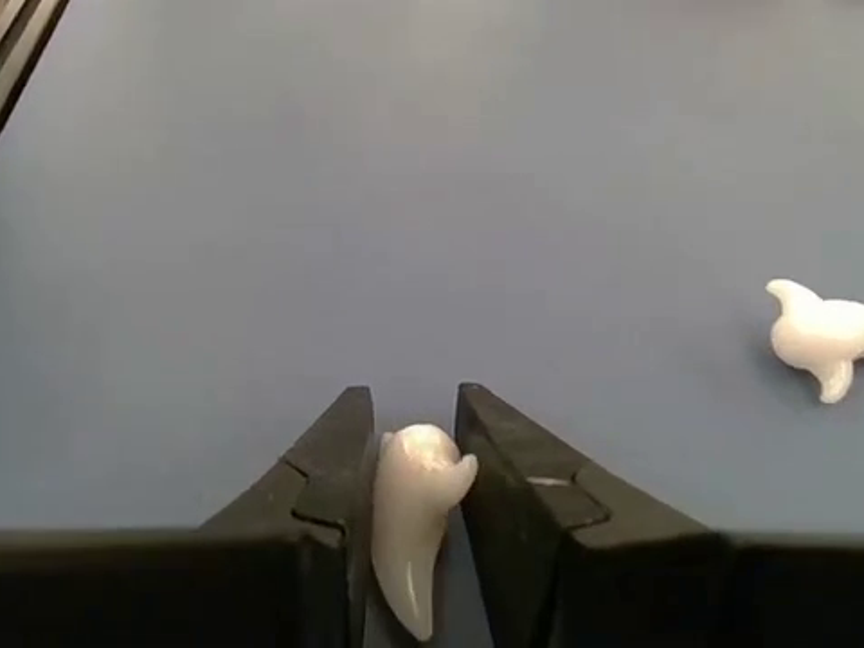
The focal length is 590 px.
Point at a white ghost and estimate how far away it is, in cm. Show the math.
Pixel: (414, 513)
Endpoints: (388, 604), (437, 427)
Span in pixels = sqrt((437 - 388)**2 + (604 - 427)**2) = 184 px
Actual span ~ 2.9 cm
Depth = focal length * actual span / span in pixels = 590 * 2.9 / 184 = 9.3 cm
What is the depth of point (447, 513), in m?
0.096
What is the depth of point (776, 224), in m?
0.159
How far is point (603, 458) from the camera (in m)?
0.114
